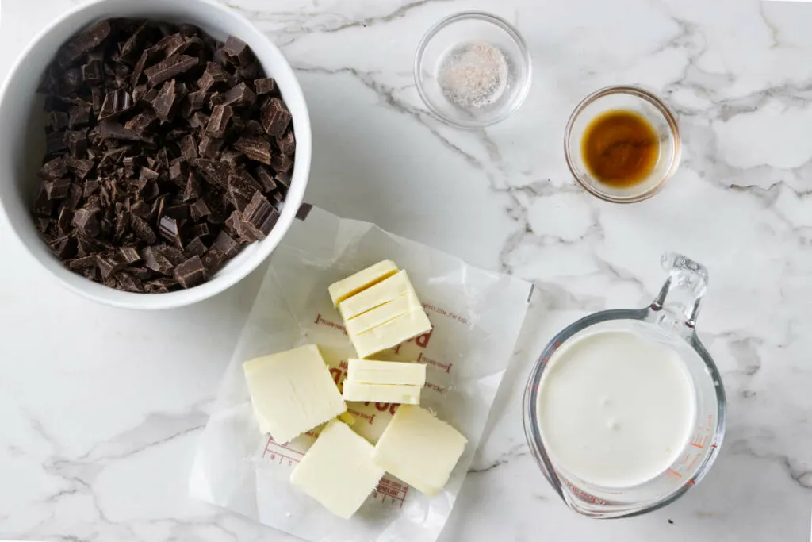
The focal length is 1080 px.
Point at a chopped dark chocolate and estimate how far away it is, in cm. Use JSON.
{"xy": [158, 155], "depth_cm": 48.3}
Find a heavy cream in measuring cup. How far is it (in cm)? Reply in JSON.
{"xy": [615, 409], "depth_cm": 48.6}
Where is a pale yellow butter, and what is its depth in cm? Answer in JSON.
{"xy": [293, 392], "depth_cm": 51.4}
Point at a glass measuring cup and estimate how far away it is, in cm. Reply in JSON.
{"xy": [699, 368], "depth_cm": 49.4}
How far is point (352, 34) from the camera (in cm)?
53.3
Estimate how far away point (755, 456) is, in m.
0.537
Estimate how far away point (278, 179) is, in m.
0.483
